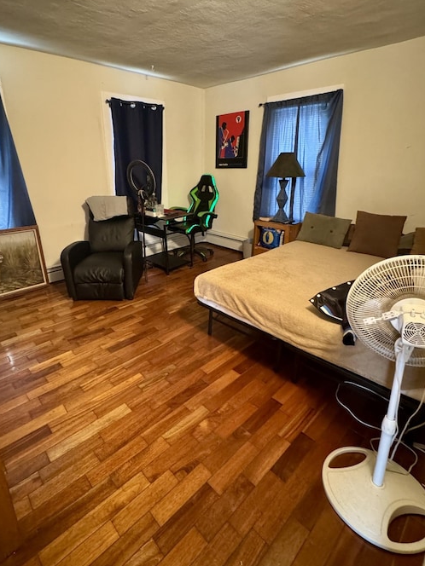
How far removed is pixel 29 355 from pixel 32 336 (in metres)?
0.30

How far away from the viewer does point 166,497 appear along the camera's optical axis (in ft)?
4.58

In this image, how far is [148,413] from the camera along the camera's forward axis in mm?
1798

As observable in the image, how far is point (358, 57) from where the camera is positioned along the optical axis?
2.98 metres

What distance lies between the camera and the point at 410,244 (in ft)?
9.62

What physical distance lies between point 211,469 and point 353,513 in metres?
0.63

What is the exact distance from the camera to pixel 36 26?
2171 millimetres

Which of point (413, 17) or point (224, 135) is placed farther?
point (224, 135)

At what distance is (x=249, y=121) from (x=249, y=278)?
291 cm

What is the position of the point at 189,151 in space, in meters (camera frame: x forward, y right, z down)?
(4.54, -0.38, -2.17)

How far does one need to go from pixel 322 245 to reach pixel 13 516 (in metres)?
3.12

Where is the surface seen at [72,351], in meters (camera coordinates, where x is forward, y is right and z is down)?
(2.31, -1.14, 0.54)

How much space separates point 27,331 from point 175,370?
147cm

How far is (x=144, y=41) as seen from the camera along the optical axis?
254 cm

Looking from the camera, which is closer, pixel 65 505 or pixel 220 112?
pixel 65 505

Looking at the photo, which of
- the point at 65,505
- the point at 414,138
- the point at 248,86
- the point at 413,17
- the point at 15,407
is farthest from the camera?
the point at 248,86

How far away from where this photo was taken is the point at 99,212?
333 cm

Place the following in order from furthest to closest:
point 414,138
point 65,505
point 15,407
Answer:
point 414,138 → point 15,407 → point 65,505

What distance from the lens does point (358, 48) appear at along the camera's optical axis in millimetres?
2879

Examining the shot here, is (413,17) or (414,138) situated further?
(414,138)

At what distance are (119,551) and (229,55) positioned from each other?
400 centimetres

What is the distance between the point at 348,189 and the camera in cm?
343

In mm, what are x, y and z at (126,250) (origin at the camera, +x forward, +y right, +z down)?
(3013, -925, -368)
